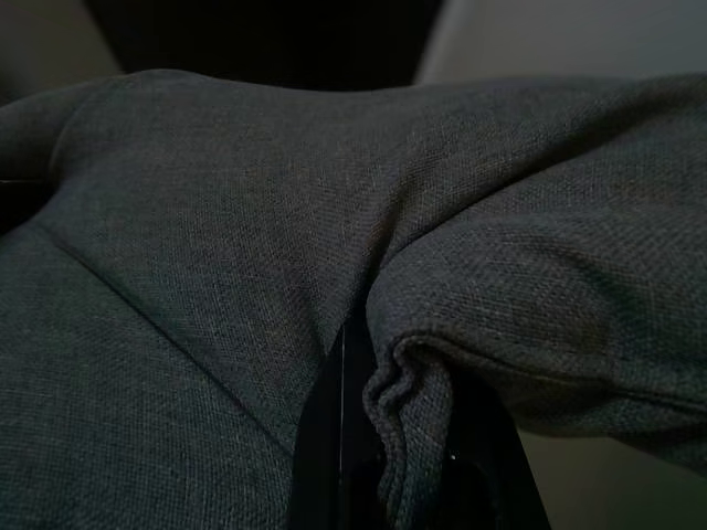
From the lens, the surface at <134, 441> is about 87 millimeters away.
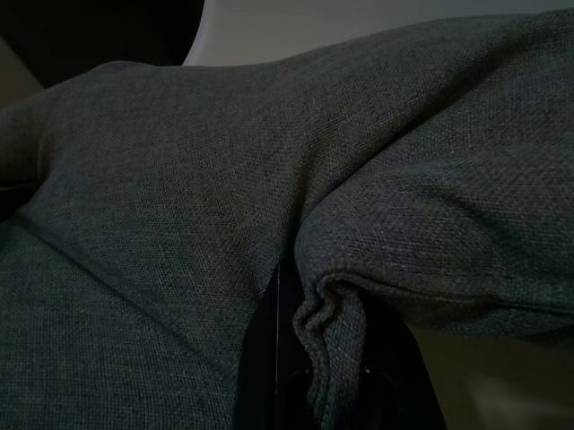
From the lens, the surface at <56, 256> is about 120 millimeters away.
